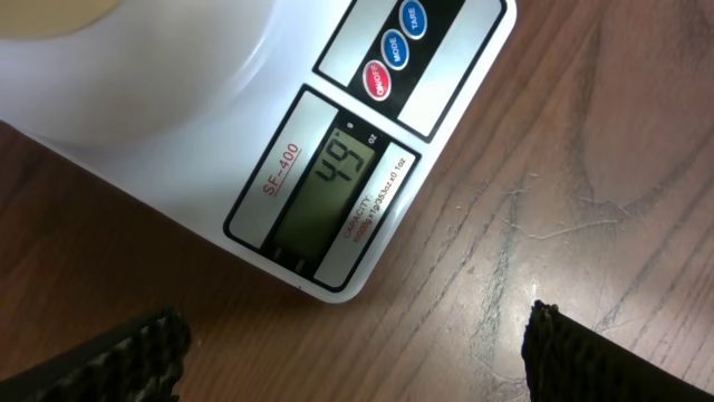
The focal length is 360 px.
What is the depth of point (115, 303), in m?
0.168
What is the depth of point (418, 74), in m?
0.148
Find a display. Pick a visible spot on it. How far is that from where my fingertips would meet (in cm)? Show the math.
Where the fingertips would meet: pixel (355, 330), depth ~ 9.5 cm
Display: pixel (314, 219), depth ~ 14.8 cm
Ahead = object depth - fingertip depth = 14.8 - 9.5 = 5.3 cm
Right of the fingertips ~ -1.8 cm
Down from the fingertips ~ -2.6 cm
Total distance = sqrt(ahead**2 + right**2 + down**2) = sqrt(5.3**2 + (-1.8)**2 + (-2.6)**2) = 6.2 cm
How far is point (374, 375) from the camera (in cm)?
16.9
